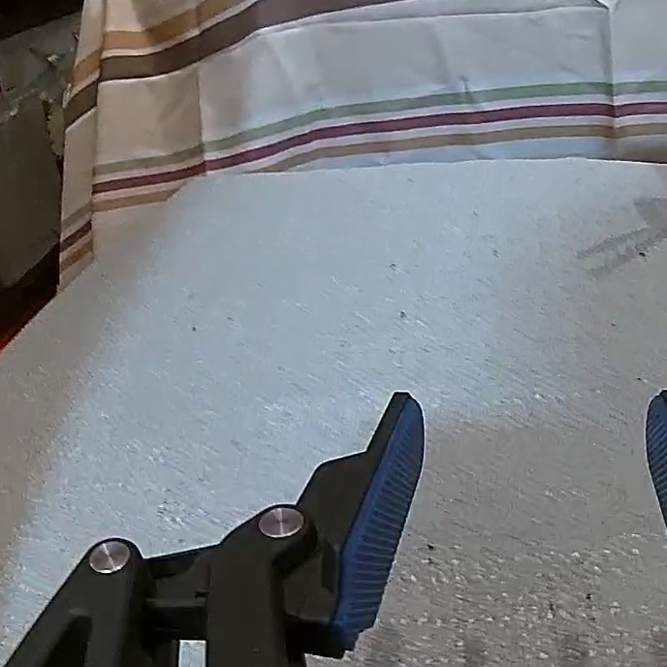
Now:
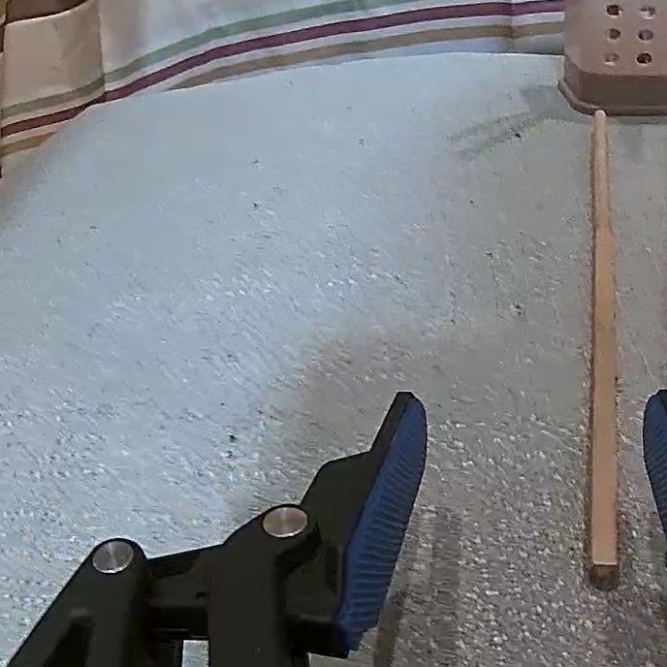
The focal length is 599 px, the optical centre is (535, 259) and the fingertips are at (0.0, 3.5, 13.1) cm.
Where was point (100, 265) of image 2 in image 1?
[248, 359]
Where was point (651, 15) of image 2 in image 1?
out of view
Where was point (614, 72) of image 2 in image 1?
out of view
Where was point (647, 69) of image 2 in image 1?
out of view
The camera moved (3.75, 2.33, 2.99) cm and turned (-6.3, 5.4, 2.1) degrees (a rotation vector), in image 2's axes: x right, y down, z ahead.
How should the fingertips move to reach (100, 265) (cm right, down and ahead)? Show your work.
Match in image 1: (248, 359)
Lens distortion: too large to triangulate
Estimated depth: about 21.9 cm
Right of the camera: about -19.8 cm
Down from the camera: about 0.2 cm
From the fingertips = (right, down, depth) - fingertips = (-19.8, 0.2, 21.9) - (0.0, 3.5, 13.1) = (-19.8, -3.3, 8.8) cm
Between the fingers? no
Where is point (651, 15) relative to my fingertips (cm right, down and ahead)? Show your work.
Match in image 1: out of view, so can't triangulate
Estimated depth: about 31.3 cm
Right of the camera: about 6.6 cm
Down from the camera: about -13.7 cm
From the fingertips = (right, down, depth) - fingertips = (6.6, -13.7, 31.3) - (0.0, 3.5, 13.1) = (6.6, -17.2, 18.2) cm
Between the fingers? no
